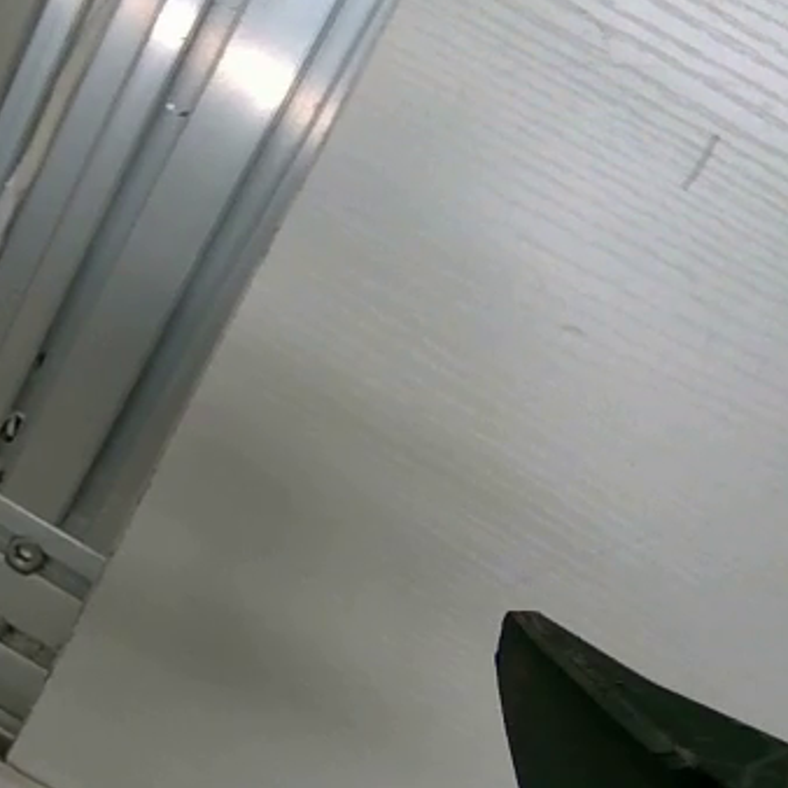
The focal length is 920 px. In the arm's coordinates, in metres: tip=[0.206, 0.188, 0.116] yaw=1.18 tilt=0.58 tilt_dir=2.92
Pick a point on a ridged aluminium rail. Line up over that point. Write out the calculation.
Ridged aluminium rail: at (173, 215)
Spot straight below the gripper: (299, 466)
Offset right in the image ~ -0.036 m
Offset up in the image ~ 0.066 m
Image right, in the arm's axes = (cos(yaw), sin(yaw)) = (cos(1.18), sin(1.18)) = (0.381, 0.925)
Image up, in the arm's axes = (-sin(yaw), cos(yaw)) = (-0.925, 0.381)
Move = offset right * image right + offset up * image up = -0.036 * (0.381, 0.925) + 0.066 * (-0.925, 0.381) = (-0.075, -0.008) m
New position = tip + move = (0.206, 0.188) + (-0.075, -0.008) = (0.131, 0.180) m
Length of the move = sqrt((-0.075)**2 + (-0.008)**2) = 0.075 m
Already lined up (within 0.02 m)? 0.075 >= 0.02, so no
